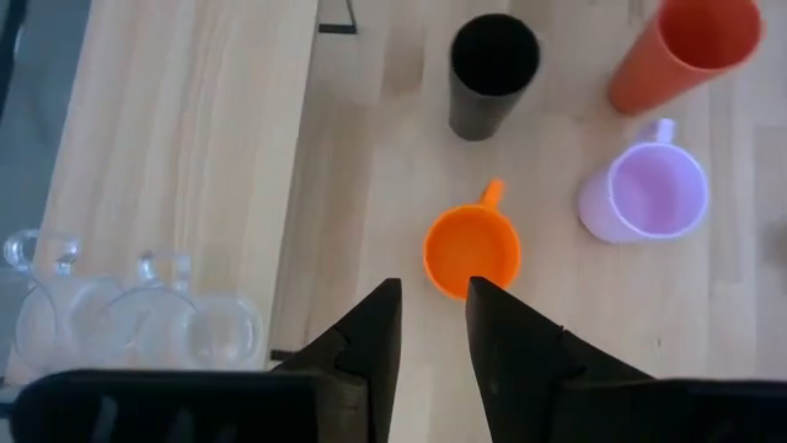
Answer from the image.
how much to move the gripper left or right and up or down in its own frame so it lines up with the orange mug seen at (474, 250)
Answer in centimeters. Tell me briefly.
It's 6.8 cm right and 10.8 cm down.
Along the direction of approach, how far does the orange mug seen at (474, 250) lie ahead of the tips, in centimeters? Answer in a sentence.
The forward offset of the orange mug seen at (474, 250) from the gripper's fingertips along the approach axis is 28.0 cm.
